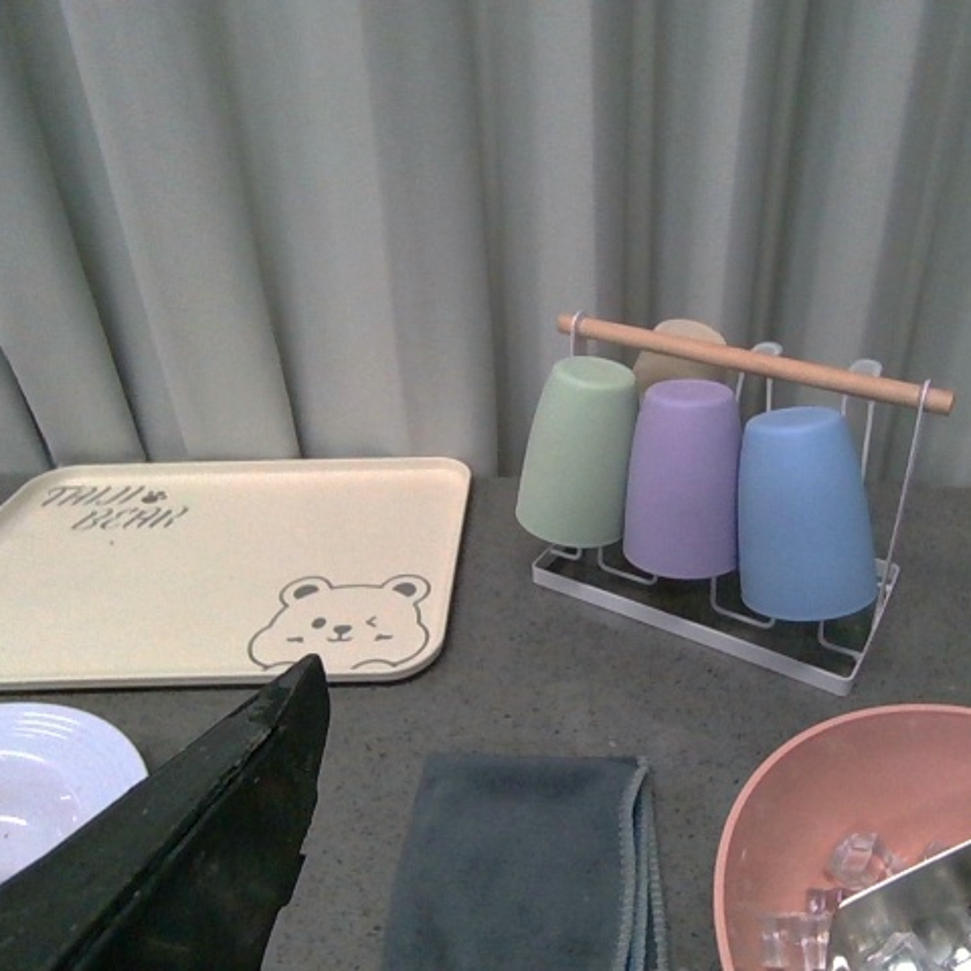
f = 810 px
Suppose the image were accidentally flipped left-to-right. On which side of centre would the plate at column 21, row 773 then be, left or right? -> right
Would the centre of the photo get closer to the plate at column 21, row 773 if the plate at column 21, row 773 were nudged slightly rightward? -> yes
